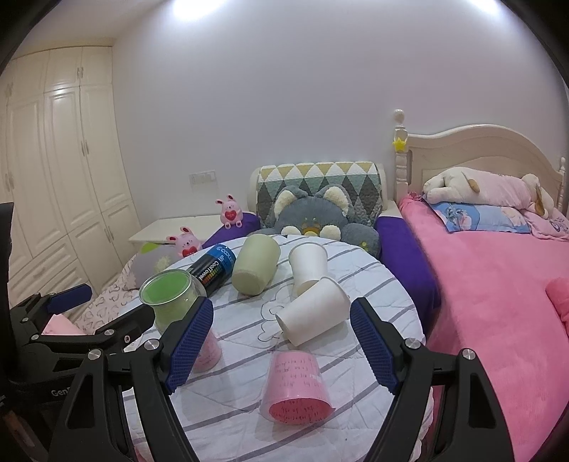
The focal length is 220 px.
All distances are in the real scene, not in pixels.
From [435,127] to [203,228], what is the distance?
1555 mm

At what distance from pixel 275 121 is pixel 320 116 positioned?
0.853ft

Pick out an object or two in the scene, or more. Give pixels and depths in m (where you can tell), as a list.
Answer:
- pale green cup [254,268]: 0.367 m
- dark blue-capped can [213,270]: 0.391 m
- grey cat cushion [313,220]: 0.969 m
- pink bed [498,284]
- pink cup [295,387]: 0.167 m

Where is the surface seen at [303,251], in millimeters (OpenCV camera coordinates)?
(39, 13, 375)

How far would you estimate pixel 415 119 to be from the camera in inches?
34.80

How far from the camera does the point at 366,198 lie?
1.003m

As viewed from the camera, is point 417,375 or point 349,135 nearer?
point 417,375

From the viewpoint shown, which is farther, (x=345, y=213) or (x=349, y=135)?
(x=349, y=135)

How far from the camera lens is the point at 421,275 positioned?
0.556m

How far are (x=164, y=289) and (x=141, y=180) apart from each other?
1824 millimetres

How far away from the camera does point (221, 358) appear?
26.7 cm

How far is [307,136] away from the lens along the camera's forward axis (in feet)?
3.675

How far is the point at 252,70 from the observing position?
38.44 inches

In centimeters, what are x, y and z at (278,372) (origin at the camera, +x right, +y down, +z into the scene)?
(-0.2, 12.9, 19.3)

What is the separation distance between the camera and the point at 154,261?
114.0cm

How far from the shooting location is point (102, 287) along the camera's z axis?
4.677ft

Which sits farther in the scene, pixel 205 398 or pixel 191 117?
pixel 191 117

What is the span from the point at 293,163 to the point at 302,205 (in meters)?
0.373
